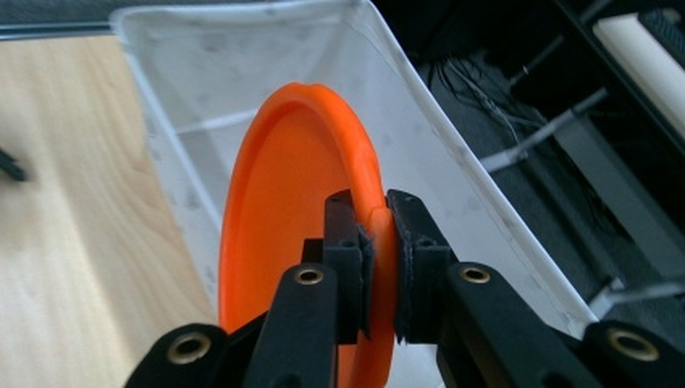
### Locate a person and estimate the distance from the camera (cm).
The camera can't see the person from here.

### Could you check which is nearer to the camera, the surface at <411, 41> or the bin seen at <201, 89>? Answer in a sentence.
I'd say the bin seen at <201, 89>.

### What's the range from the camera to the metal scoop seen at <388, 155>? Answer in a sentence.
There isn't a metal scoop in this view.

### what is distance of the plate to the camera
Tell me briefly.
Depth: 20.2 cm.

